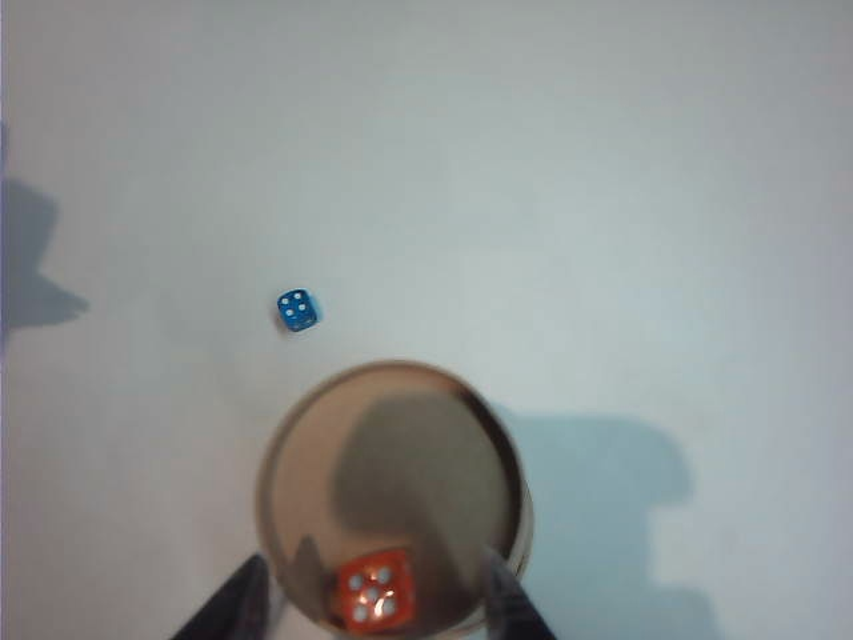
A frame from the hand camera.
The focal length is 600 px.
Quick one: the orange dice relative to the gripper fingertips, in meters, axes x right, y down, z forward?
(-0.003, 0.014, 0.022)

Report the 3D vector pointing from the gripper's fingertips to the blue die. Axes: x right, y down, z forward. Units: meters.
(-0.041, -0.039, 0.125)

